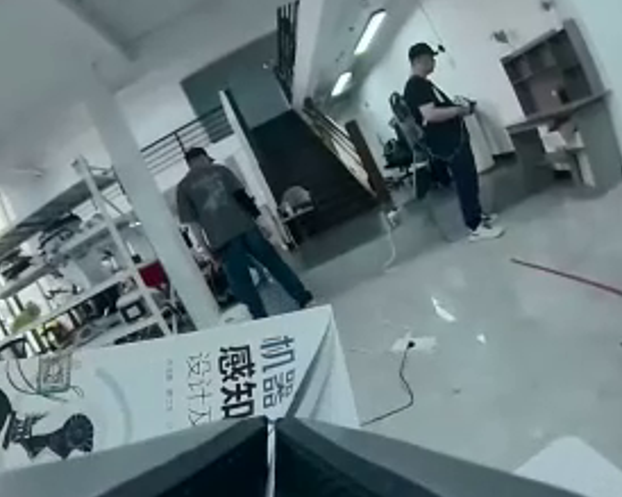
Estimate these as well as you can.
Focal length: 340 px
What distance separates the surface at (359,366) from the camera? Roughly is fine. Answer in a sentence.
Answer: The estimated depth of the surface at (359,366) from the camera is 173 centimeters.
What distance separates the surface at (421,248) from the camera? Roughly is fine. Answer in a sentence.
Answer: The estimated depth of the surface at (421,248) from the camera is 297 centimeters.
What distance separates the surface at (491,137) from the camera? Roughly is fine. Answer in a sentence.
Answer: The estimated depth of the surface at (491,137) from the camera is 349 centimeters.
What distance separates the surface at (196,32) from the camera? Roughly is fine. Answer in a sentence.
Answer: The estimated depth of the surface at (196,32) from the camera is 260 centimeters.
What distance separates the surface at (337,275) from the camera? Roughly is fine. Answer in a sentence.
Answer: The estimated depth of the surface at (337,275) from the camera is 299 centimeters.
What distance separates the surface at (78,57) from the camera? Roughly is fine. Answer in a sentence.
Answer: The estimated depth of the surface at (78,57) from the camera is 227 centimeters.
